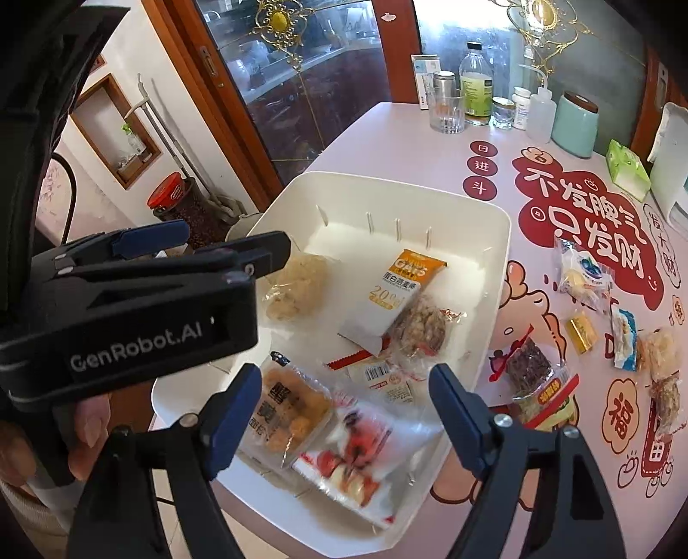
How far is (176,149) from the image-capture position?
90.3 cm

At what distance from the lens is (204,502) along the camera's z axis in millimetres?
43

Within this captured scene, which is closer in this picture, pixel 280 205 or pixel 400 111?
pixel 280 205

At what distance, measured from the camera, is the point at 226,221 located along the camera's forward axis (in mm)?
1262

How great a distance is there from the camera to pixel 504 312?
241 millimetres

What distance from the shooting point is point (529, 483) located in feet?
0.500

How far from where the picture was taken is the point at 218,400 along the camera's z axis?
0.280ft

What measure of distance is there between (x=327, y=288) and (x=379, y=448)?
188 mm

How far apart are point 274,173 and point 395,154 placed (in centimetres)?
81.8

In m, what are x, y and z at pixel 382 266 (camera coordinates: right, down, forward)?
(0.042, -0.034, 0.298)

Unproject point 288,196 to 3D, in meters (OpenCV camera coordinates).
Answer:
(-0.065, -0.115, 0.282)

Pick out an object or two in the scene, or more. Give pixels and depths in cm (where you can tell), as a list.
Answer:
- fried noodle pack [288,413]: 19.8 cm
- glass [447,110]
- pale rice crisp [293,288]: 27.3 cm
- white bin [495,241]: 22.4 cm

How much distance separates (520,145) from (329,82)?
1.879 feet

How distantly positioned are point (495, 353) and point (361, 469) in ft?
0.550

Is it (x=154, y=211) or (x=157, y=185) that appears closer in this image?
(x=154, y=211)

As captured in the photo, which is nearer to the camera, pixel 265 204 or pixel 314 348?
pixel 314 348

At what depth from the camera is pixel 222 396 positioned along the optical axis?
0.290ft

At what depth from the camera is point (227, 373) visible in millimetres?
273
